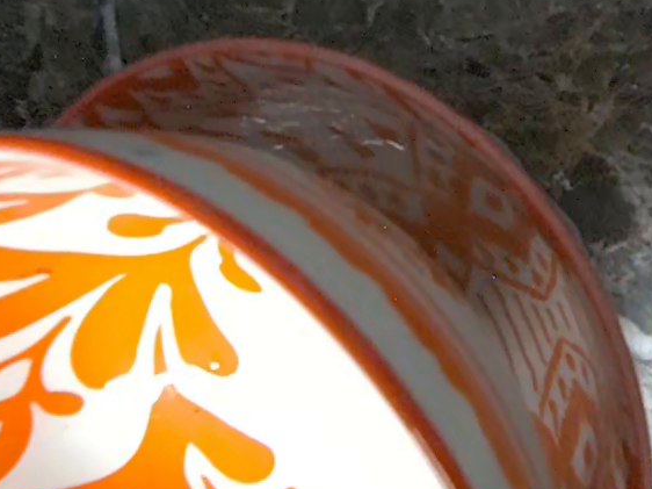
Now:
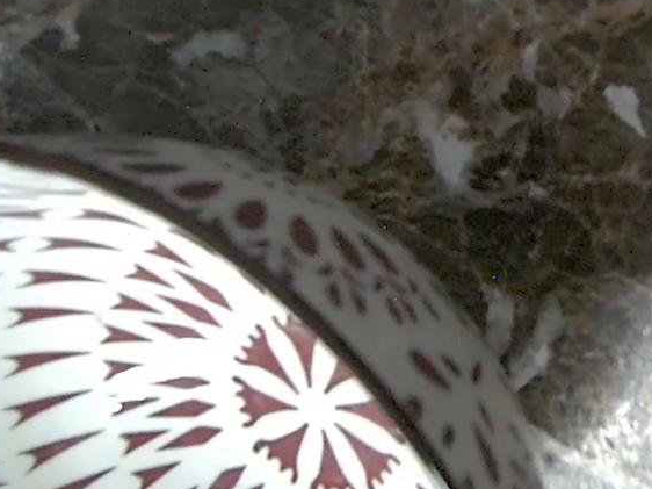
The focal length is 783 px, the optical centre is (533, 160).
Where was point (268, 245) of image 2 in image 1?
moved
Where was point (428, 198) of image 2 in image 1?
out of view
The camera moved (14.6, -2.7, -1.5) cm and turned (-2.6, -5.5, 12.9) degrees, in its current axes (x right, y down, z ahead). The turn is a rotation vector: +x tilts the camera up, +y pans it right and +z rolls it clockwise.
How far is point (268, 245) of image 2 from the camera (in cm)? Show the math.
Same point in image 1: it moved, so can't triangulate
Depth by eye: about 7.4 cm
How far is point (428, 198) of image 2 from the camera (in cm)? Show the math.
Same point in image 1: out of view, so can't triangulate
Depth by eye: about 13.4 cm
